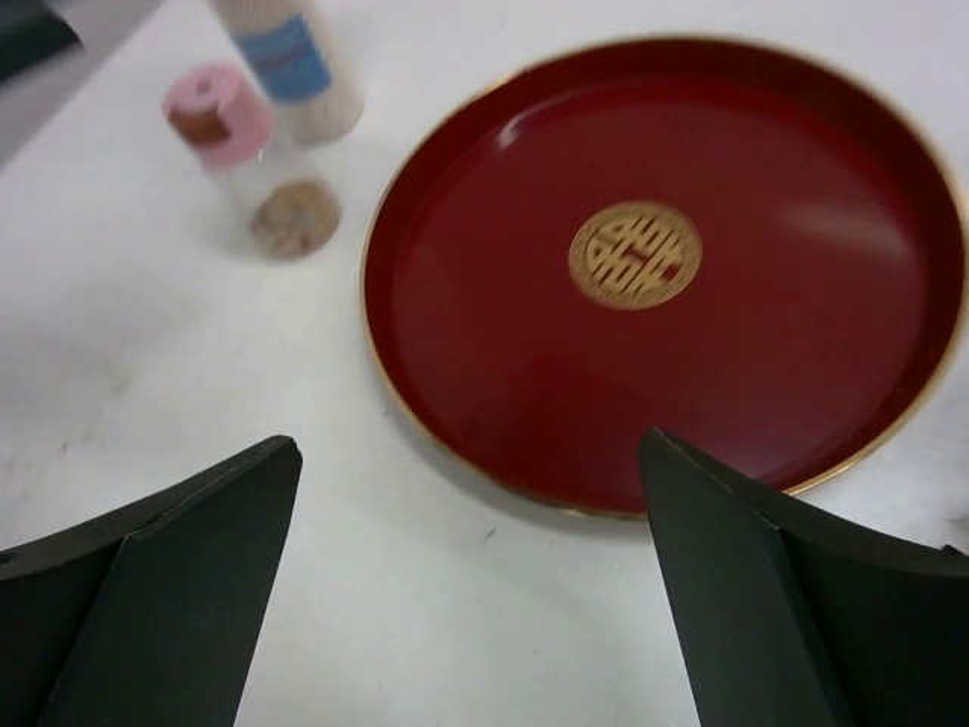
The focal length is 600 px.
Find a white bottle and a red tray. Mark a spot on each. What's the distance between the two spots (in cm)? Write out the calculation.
White bottle: at (280, 37), depth ≈ 36.3 cm
Red tray: at (685, 235), depth ≈ 32.8 cm
Offset across the image ≈ 27.0 cm
Depth offset = 36.3 - 32.8 = 3.5 cm
Total distance = sqrt(offset across the image^2 + depth offset^2) = sqrt(27.0^2 + 3.5^2) = 27.2 cm
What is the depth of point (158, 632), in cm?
8.6
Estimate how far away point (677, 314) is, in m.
0.31
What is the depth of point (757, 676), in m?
0.09
